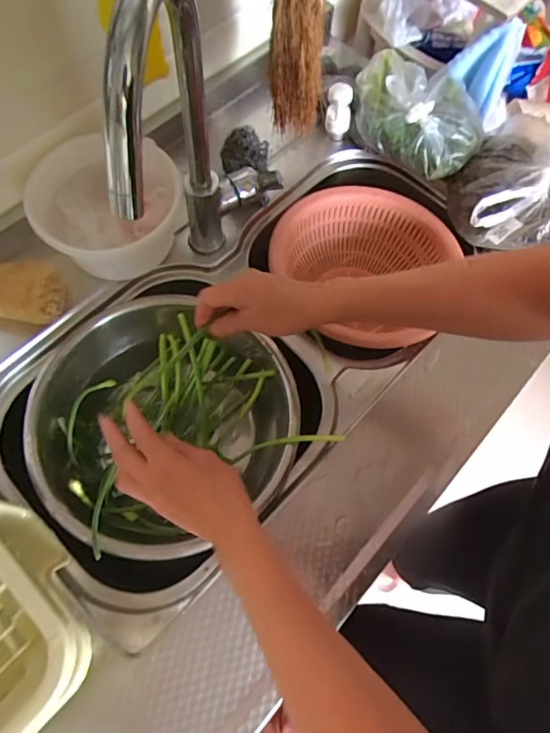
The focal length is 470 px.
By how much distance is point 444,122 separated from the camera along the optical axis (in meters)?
0.635

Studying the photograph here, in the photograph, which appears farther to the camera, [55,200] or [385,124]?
[385,124]

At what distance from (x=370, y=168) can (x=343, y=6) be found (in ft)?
0.973

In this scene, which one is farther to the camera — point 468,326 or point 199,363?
point 199,363

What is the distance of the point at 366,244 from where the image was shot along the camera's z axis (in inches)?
29.00

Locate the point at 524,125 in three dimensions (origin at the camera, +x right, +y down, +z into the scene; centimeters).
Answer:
(34.5, -33.3, 65.2)

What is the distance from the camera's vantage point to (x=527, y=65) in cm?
72.7

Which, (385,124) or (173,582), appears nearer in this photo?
(173,582)

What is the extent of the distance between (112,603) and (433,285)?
439mm

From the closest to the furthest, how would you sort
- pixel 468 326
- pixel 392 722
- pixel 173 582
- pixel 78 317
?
pixel 392 722, pixel 468 326, pixel 173 582, pixel 78 317

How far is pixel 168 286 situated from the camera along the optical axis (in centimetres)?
61.6

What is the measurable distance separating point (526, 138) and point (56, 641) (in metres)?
0.755

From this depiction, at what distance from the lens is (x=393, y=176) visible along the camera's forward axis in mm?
726

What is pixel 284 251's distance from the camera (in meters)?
0.696

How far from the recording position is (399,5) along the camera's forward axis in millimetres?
716

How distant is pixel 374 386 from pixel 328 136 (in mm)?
390

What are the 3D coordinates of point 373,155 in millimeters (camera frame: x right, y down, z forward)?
(149, -317, 710)

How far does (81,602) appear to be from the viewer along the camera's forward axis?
0.475 metres

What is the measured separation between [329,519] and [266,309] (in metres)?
0.237

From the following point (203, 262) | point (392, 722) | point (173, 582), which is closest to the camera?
point (392, 722)

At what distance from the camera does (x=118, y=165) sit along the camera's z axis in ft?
1.052

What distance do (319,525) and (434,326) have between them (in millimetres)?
241

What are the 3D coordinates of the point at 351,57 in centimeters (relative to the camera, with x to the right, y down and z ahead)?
(12.1, -49.2, 75.2)
